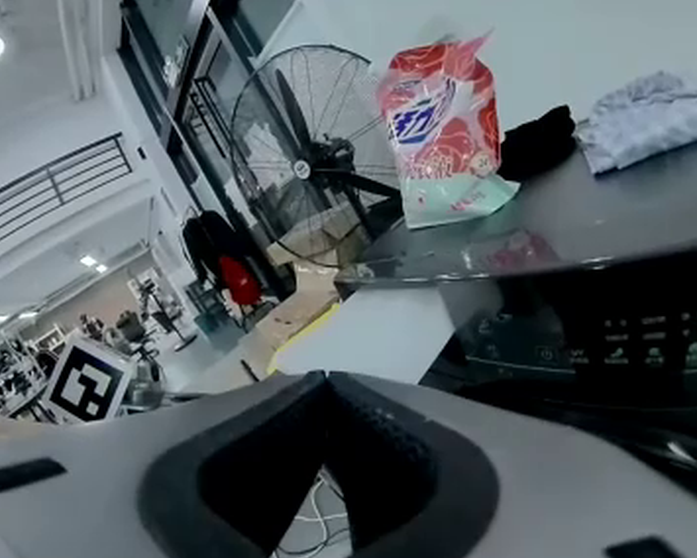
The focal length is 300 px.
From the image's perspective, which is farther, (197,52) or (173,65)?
(173,65)

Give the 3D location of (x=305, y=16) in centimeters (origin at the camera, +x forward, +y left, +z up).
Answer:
(127.3, 22.6, 147.3)

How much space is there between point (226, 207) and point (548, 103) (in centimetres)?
331.7

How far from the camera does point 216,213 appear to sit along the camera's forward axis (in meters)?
3.229

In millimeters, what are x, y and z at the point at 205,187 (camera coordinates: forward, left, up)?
(3415, 1843, 1143)

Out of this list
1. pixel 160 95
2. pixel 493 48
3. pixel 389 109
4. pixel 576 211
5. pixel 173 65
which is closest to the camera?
pixel 576 211

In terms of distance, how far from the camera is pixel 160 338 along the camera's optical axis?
477.6cm

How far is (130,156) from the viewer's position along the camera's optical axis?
4.221 meters

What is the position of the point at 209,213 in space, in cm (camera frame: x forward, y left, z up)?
(318.7, 163.8, 74.6)

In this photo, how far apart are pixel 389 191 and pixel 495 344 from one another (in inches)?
27.60

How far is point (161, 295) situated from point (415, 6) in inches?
225.00

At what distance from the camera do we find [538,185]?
318 millimetres

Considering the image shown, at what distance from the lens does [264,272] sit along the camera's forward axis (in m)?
3.518

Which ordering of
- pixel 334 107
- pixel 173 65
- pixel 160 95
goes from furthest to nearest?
pixel 160 95, pixel 173 65, pixel 334 107

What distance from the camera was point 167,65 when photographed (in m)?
2.252

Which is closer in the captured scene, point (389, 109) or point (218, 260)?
point (389, 109)

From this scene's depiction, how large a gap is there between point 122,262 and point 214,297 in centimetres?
278.6

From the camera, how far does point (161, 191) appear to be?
13.136 ft

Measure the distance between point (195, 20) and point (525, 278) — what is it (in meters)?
2.838

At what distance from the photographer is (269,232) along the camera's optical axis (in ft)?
8.943

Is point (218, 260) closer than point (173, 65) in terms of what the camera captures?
No

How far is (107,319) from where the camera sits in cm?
468.7

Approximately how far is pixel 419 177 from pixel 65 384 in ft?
1.420
